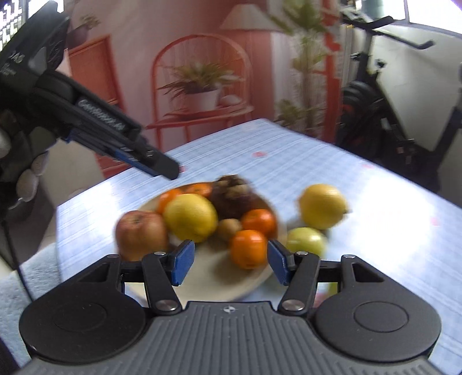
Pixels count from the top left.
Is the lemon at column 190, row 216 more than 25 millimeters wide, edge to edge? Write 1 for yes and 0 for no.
1
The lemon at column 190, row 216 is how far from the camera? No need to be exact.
About 221 millimeters
